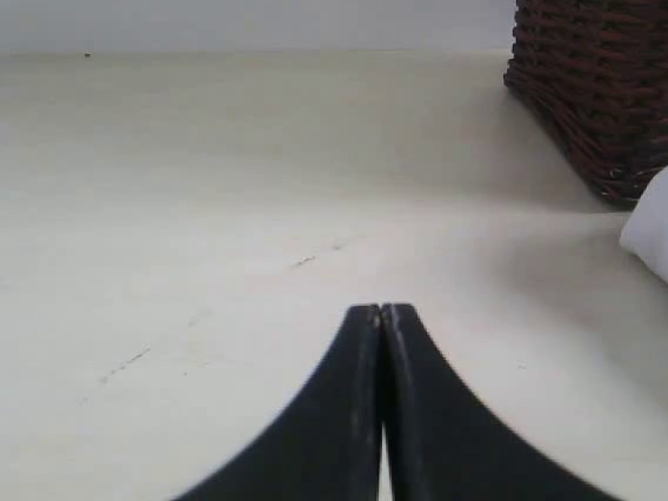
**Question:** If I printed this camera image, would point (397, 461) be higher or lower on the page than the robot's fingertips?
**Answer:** In the camera image, point (397, 461) appears lower than the robot's fingertips.

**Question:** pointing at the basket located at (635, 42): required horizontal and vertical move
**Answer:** Shift 17.3 cm to the right and 2.9 cm up.

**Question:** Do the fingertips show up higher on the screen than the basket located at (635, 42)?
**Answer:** No.

